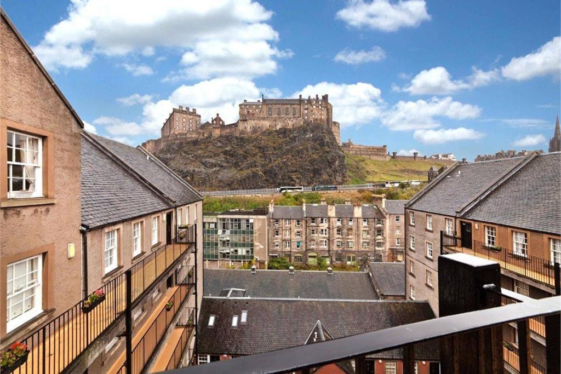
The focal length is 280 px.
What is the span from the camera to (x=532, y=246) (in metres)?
13.9

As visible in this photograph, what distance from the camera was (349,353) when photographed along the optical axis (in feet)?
4.15

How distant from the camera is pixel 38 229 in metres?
6.39

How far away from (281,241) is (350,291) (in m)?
18.9

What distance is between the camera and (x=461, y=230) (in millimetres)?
18438

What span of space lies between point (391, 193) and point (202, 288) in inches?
2322

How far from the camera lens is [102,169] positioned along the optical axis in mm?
13297

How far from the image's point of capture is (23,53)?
6055 mm

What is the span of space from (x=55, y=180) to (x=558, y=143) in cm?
9964

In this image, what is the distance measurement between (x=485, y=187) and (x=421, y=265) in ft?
25.5

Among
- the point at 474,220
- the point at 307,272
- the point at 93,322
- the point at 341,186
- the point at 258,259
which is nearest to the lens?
the point at 93,322

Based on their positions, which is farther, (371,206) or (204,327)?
(371,206)

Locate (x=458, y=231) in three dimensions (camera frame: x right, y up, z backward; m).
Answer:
(11.88, -2.97, -18.41)

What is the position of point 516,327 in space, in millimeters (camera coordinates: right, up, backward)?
(1666, -988, -1940)

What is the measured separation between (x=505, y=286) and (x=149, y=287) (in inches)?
726

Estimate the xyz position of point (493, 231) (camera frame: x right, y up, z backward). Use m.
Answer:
(12.69, -2.65, -16.42)

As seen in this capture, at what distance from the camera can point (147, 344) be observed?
9820 mm

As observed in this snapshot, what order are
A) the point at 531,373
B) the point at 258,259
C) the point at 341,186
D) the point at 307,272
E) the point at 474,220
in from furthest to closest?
the point at 341,186 → the point at 258,259 → the point at 307,272 → the point at 474,220 → the point at 531,373

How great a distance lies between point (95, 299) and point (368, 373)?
26.1ft

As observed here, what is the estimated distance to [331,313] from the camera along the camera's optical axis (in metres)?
21.1

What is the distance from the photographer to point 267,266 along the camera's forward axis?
44.2 meters

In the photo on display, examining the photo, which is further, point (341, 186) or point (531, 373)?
point (341, 186)

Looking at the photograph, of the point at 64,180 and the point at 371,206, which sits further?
the point at 371,206
